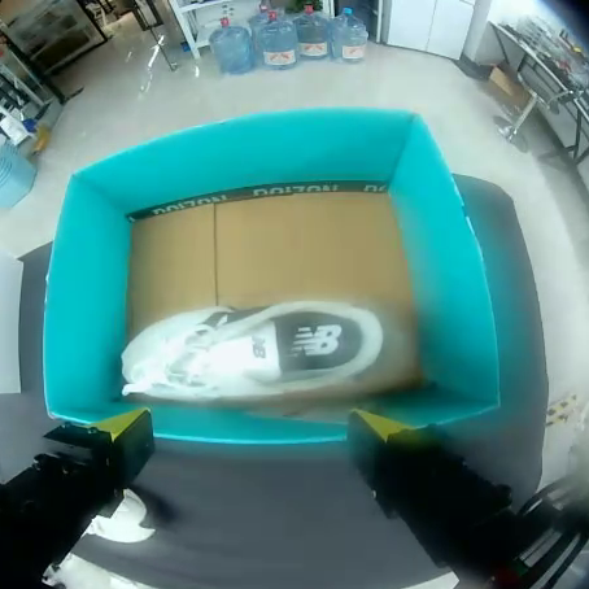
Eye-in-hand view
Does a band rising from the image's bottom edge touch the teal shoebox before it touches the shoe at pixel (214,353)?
No
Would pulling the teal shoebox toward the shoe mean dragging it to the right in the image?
No
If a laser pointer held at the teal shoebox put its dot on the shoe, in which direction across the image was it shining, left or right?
Left
